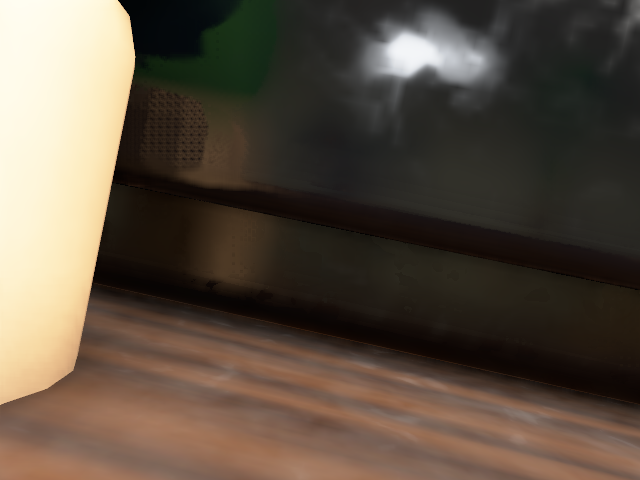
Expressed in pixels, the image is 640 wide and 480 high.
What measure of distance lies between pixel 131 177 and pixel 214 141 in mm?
56

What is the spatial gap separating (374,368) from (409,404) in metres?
0.057

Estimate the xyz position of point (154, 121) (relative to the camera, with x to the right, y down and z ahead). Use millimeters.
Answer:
(-94, -67, 276)

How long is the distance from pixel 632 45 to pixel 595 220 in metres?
0.094

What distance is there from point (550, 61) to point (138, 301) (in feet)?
0.998

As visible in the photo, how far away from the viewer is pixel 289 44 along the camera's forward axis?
27.0 cm

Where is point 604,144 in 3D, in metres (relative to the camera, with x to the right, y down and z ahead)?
(0.150, -0.050, 0.256)

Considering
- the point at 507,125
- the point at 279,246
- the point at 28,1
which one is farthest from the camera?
the point at 279,246

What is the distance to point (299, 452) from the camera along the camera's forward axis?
0.547ft

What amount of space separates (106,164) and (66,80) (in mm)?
39

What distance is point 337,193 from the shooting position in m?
0.268

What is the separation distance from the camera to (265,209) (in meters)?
0.283

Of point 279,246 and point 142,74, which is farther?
point 279,246

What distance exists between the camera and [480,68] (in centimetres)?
26.1

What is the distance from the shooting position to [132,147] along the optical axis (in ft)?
0.909

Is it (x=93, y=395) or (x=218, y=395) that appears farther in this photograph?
(x=218, y=395)

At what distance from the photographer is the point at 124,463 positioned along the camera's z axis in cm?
13.8

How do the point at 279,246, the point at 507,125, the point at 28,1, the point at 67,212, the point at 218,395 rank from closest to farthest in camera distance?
the point at 28,1 < the point at 67,212 < the point at 218,395 < the point at 507,125 < the point at 279,246

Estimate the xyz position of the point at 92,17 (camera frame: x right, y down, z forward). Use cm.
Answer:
(-7.6, -7.4, 16.2)

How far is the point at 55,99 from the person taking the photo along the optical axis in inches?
6.06

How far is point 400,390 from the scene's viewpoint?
10.39 inches

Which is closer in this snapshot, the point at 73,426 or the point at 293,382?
the point at 73,426

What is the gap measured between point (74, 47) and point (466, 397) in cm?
25.3
